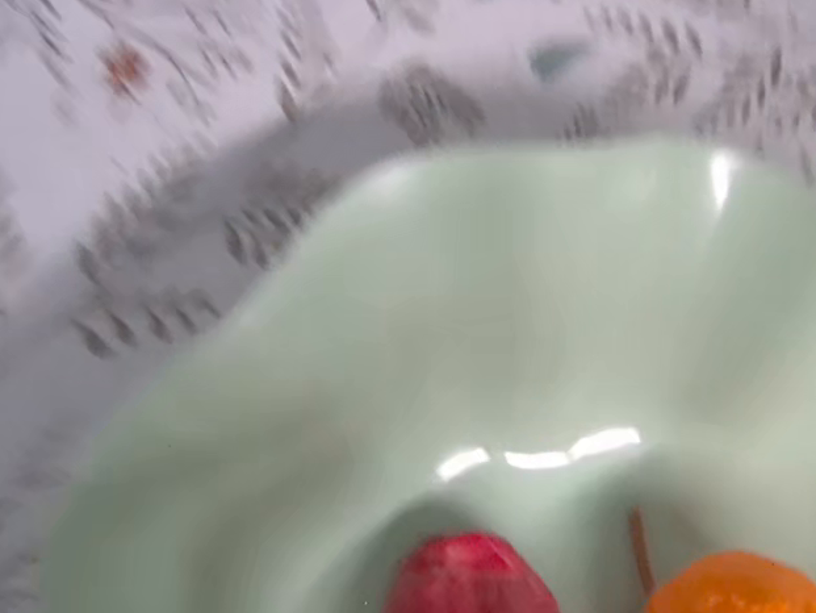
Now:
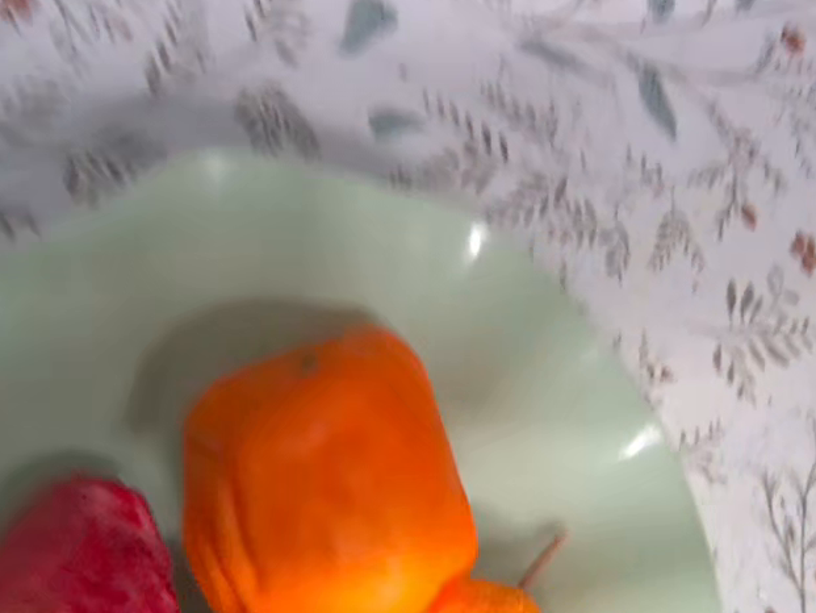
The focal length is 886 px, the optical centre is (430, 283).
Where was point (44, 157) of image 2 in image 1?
[199, 230]
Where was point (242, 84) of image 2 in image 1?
[380, 74]
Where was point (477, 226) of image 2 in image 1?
[714, 155]
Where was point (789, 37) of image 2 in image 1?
out of view
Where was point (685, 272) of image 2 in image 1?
out of view
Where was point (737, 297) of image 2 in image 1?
out of view
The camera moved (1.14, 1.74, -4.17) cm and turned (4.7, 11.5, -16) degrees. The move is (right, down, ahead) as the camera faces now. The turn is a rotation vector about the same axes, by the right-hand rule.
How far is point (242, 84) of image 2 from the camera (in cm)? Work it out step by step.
Same point in image 1: (380, 74)
Lens distortion: small, but non-square pixels can throw off triangulation
Depth ≈ 29.8 cm
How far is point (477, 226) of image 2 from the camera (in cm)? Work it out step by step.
Same point in image 1: (714, 155)
Lens distortion: small, but non-square pixels can throw off triangulation
Depth ≈ 24.7 cm
